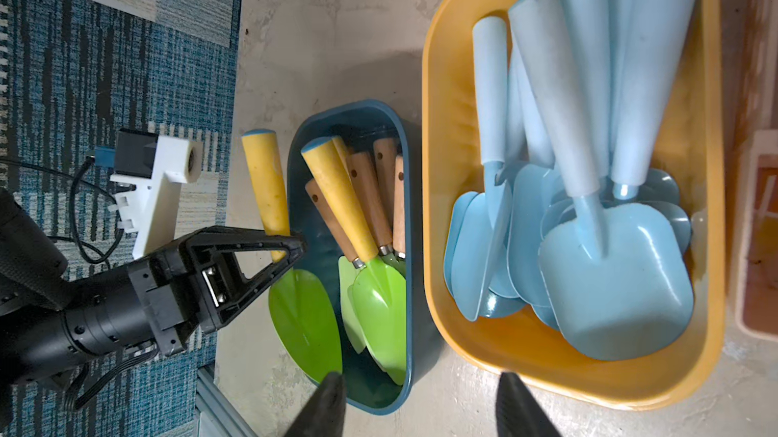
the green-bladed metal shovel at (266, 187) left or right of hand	left
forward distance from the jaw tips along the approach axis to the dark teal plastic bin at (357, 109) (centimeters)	23.7
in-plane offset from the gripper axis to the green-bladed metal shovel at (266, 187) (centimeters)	12.4 left, 2.4 down
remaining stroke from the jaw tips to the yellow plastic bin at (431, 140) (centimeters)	18.1
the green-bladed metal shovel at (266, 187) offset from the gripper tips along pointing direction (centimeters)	18.8
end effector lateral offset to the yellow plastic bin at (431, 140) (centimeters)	0.6 right
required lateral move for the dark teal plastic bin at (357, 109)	left
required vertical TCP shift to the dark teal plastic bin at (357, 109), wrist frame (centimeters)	2.3 up
